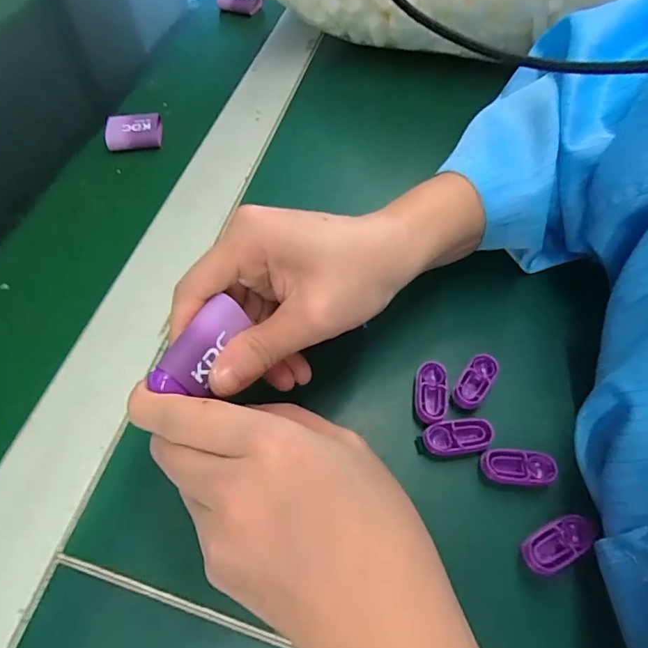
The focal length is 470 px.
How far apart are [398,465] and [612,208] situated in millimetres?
172

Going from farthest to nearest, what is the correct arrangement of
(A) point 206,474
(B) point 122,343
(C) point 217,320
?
1. (B) point 122,343
2. (C) point 217,320
3. (A) point 206,474

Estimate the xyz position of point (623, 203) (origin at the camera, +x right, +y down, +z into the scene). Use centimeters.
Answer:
(14.9, -6.2, 24.8)

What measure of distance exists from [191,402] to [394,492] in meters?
0.083

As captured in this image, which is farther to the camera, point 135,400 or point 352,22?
point 352,22

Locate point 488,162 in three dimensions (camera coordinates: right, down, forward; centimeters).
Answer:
(8.8, -8.9, 25.9)

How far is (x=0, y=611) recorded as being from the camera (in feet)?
0.647

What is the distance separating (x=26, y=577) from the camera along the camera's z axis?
0.204 m

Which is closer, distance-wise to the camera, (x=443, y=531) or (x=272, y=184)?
(x=443, y=531)

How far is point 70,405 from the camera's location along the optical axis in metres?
0.245

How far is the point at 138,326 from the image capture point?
0.905 feet

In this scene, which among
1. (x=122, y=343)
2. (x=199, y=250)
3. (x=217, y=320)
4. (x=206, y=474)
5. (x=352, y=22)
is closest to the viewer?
(x=206, y=474)

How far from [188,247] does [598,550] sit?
0.908ft

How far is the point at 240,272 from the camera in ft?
0.640

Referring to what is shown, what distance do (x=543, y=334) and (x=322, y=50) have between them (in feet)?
1.062

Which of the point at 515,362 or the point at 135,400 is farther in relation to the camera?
the point at 515,362

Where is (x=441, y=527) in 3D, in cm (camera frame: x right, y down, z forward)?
(5.4, 9.7, 23.8)

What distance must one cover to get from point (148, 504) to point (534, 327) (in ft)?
0.793

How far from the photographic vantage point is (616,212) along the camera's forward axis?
0.831 ft

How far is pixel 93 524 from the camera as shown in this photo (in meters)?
0.218

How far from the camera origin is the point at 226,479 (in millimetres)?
158

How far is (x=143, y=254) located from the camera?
0.986 feet

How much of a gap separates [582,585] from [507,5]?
38.3 cm
